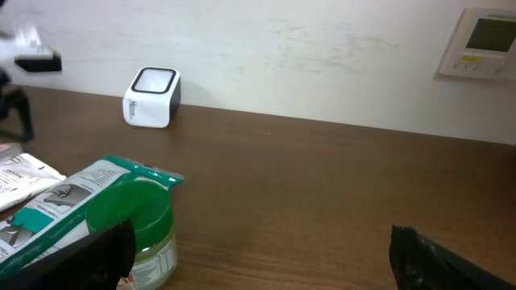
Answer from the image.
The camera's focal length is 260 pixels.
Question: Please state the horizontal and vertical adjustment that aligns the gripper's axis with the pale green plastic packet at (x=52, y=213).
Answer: left: 22.3 cm, down: 11.6 cm

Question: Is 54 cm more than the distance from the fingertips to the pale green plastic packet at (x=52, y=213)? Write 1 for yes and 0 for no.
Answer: 1

